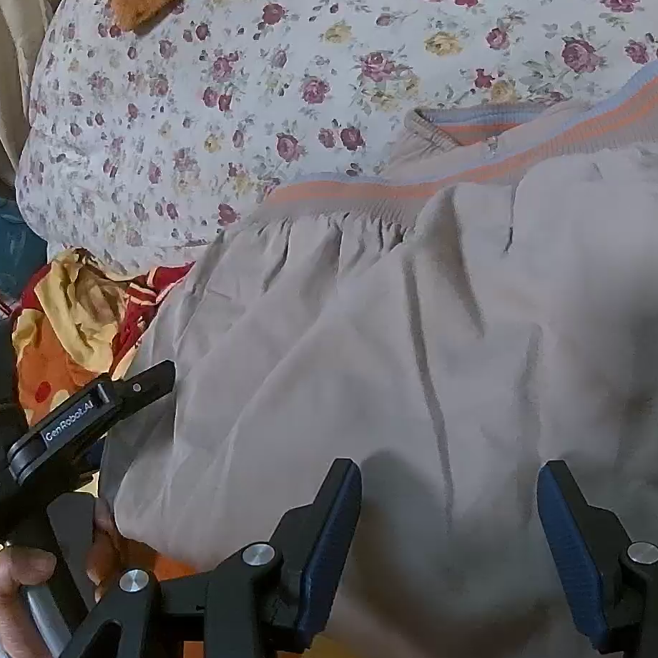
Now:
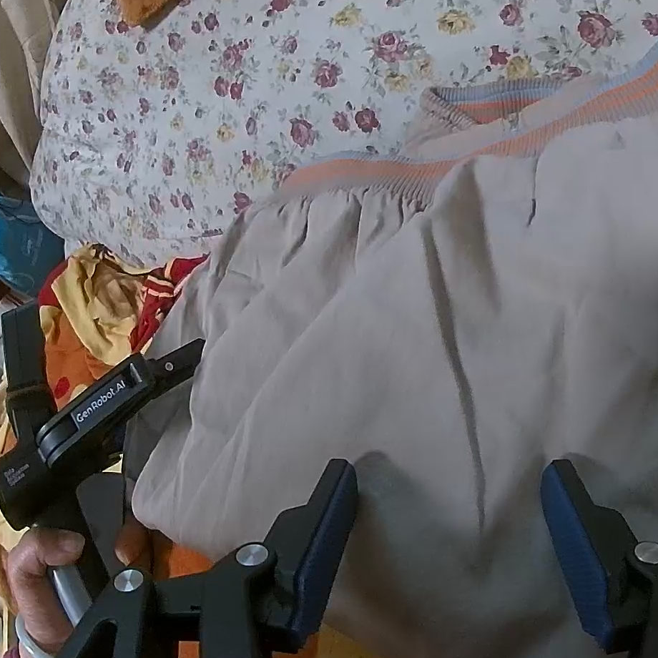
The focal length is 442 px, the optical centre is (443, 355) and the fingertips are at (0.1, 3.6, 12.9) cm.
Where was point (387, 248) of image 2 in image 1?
[368, 274]
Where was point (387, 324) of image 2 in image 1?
[368, 348]
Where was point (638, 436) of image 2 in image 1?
[611, 459]
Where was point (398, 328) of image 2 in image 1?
[378, 352]
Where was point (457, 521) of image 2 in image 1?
[432, 529]
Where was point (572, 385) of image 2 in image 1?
[547, 405]
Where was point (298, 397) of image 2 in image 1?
[280, 417]
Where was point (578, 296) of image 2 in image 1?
[554, 320]
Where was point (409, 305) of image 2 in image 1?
[388, 329]
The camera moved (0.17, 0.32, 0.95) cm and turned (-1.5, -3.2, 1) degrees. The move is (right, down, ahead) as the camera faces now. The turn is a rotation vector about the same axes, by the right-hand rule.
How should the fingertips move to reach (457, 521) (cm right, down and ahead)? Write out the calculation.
Same point in image 1: (432, 529)
Lens distortion: small
Corrected for the turn = (432, 529) rotated by (1.5, 3.2, -1) degrees = (460, 516)
Shift in y = 516 − 521 = -5 px, too small to triangulate
Depth ≈ 11.8 cm
Right of the camera ≈ 0.4 cm
Down from the camera ≈ 4.7 cm
Offset = (right, down, depth) − fingertips = (0.4, 4.7, 11.8) − (0.1, 3.6, 12.9) = (0.3, 1.1, -1.1) cm
Would closing now pinch that exact spot? yes
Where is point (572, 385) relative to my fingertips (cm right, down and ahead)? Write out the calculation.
Same point in image 1: (547, 405)
Lens distortion: small
Corrected for the turn = (547, 405) rotated by (1.5, 3.2, -1) degrees = (574, 392)
Shift in y = 392 − 385 = 7 px, too small to triangulate
Depth ≈ 12.6 cm
Right of the camera = (x − centre x) × depth / focal length = (572 − 443) × 12.6 / 442 = 3.7 cm
Down from the camera = (y − centre y) × depth / focal length = (385 − 355) × 12.6 / 442 = 0.9 cm
Offset = (right, down, depth) − fingertips = (3.7, 0.9, 12.6) − (0.1, 3.6, 12.9) = (3.6, -2.7, -0.3) cm
Would closing now pinch that exact spot? no
